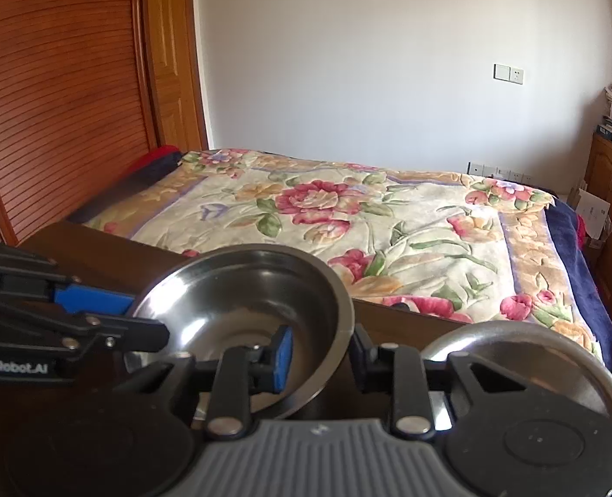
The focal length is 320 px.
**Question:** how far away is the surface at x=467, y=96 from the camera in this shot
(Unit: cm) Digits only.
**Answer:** 145.9

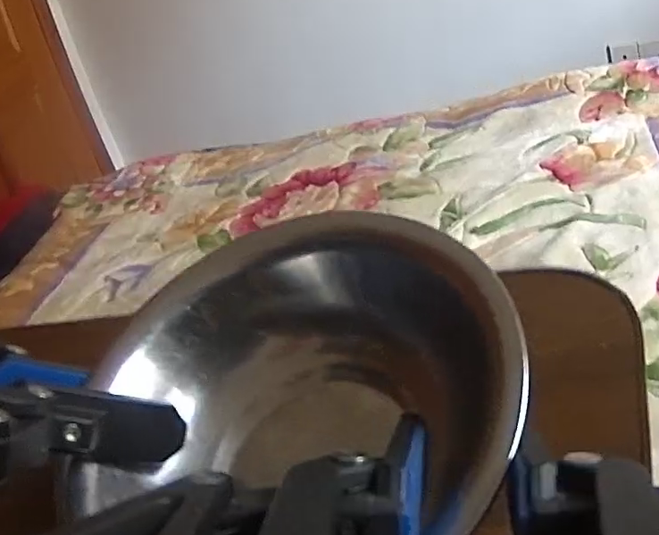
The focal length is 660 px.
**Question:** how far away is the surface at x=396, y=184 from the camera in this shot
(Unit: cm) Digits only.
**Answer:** 103.3

